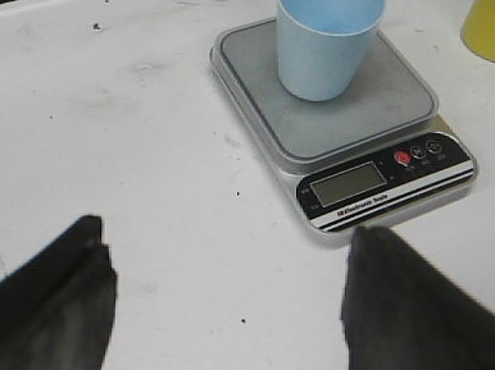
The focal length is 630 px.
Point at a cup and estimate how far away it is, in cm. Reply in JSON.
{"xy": [331, 4], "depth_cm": 46.9}
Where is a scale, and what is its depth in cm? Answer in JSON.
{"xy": [367, 155], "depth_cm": 47.2}
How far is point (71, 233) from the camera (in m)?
0.11
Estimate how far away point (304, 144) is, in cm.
45.8
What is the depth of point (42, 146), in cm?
48.5
